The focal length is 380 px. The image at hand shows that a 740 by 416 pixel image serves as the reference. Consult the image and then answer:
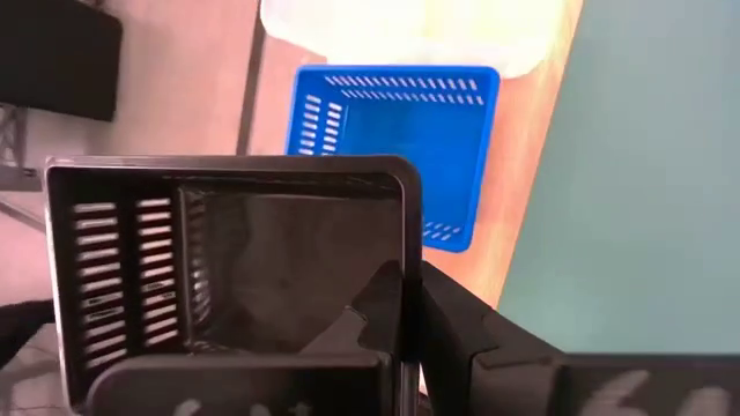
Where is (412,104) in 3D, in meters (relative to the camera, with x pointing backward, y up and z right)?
(-0.320, 0.092, 0.033)

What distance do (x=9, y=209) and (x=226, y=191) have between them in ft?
11.860

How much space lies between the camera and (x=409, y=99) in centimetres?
31.7

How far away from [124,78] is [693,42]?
8.189 ft

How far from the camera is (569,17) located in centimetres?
26.5

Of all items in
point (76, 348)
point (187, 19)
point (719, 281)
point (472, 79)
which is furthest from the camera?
point (187, 19)

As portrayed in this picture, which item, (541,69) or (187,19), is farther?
(187,19)

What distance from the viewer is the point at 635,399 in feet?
0.119

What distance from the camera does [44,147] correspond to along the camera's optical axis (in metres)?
2.480

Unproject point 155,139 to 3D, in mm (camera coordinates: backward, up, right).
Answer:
(-1953, 382, -1144)

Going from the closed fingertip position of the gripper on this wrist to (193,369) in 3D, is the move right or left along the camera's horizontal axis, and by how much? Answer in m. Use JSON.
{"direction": "left", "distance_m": 0.027}

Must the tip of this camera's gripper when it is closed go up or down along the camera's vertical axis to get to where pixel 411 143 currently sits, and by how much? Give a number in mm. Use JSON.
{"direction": "up", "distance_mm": 77}

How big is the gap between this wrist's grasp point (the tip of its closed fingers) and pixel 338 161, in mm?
40

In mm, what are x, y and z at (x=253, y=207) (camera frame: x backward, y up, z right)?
(-163, 2, -52)

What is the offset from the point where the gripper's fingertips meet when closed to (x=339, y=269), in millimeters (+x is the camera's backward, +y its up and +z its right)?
(-42, -4, -24)

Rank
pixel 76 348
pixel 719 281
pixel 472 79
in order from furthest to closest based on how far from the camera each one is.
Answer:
pixel 719 281 > pixel 472 79 > pixel 76 348

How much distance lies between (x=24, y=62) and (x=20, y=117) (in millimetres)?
783

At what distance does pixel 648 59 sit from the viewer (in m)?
0.363

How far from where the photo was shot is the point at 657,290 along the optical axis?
36.0 centimetres

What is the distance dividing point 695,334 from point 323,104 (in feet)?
1.319

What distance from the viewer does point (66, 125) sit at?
2.350m

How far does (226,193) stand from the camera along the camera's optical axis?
167 mm

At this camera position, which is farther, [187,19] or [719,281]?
[187,19]

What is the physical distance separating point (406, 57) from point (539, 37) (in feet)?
0.354

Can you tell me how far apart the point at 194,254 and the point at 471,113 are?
222mm

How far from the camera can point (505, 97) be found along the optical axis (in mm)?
285
